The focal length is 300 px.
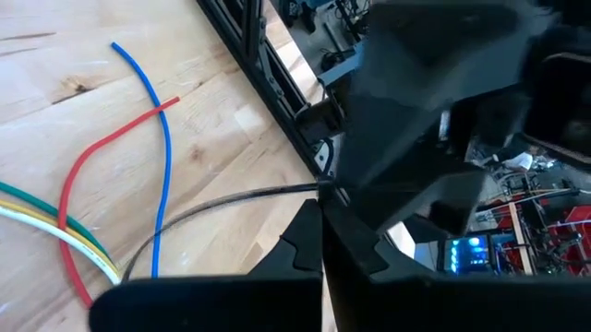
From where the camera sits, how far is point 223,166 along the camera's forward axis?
0.35m

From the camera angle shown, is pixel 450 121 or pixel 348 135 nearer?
pixel 348 135

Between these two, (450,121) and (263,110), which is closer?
(450,121)

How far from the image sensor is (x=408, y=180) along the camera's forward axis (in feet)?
0.48

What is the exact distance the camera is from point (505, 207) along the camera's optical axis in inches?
133.64

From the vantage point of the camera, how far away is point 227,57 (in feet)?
1.34

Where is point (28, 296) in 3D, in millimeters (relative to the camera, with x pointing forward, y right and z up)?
(191, -171, -86)

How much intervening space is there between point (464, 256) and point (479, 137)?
3.46 m

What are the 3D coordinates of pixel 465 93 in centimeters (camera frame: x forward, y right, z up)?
(11.5, 6.6, 2.7)

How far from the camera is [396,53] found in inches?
4.67

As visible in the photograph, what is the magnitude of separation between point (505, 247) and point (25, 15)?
367.6cm

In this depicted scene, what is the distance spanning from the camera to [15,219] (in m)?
0.20

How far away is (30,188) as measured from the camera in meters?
0.21

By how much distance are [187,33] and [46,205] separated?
25.0 cm

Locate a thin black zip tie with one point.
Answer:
[216, 204]

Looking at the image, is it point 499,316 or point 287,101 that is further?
point 287,101

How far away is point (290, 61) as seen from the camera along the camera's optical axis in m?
0.53
